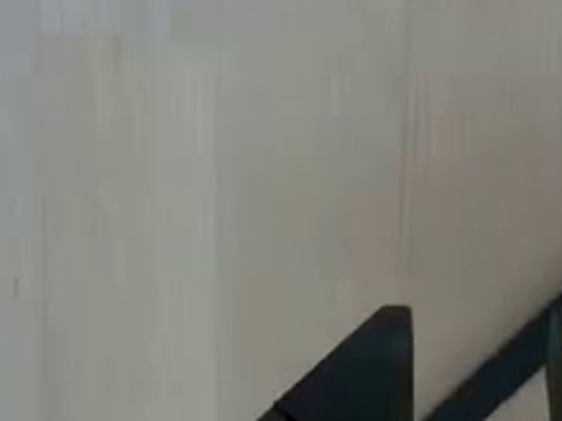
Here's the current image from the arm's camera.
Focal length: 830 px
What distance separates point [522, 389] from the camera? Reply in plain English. It's roughly 19.0 centimeters from the lens.
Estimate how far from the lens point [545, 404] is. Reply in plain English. Roughly 18.9 centimeters from the viewpoint.
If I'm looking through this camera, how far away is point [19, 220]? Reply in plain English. Somewhere near 22.5 centimeters.
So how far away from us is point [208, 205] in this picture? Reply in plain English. 20.9 centimeters.
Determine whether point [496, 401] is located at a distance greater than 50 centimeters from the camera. nope
